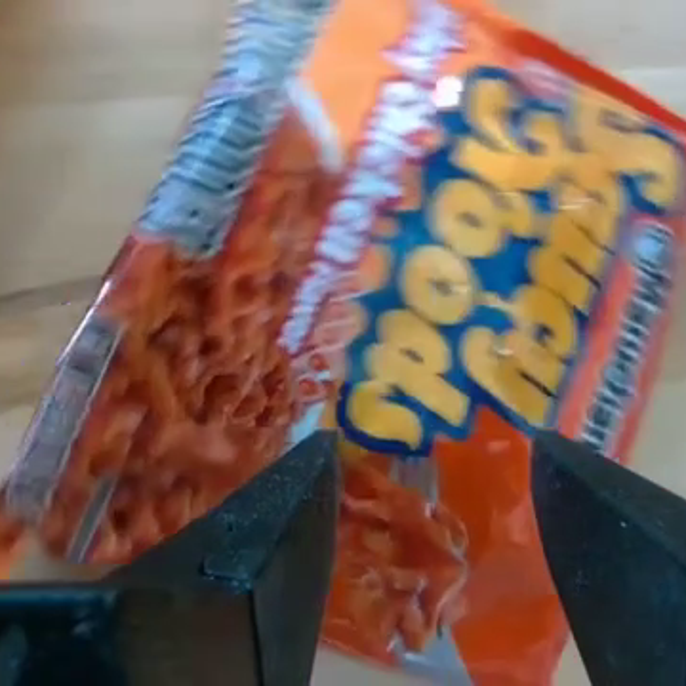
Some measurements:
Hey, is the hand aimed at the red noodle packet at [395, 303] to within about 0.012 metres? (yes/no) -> no
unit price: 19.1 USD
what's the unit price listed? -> The unit price is 19.1 USD.
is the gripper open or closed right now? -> The gripper is open, with a clear gap between its two jaws.
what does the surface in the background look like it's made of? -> It looks like light-coloured wood.
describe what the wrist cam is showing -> A blurry close view of a shiny orange-red food packet with yellow lettering on a dark blue patch, lying on a pale wooden surface with two black gripper jaws in front of it.
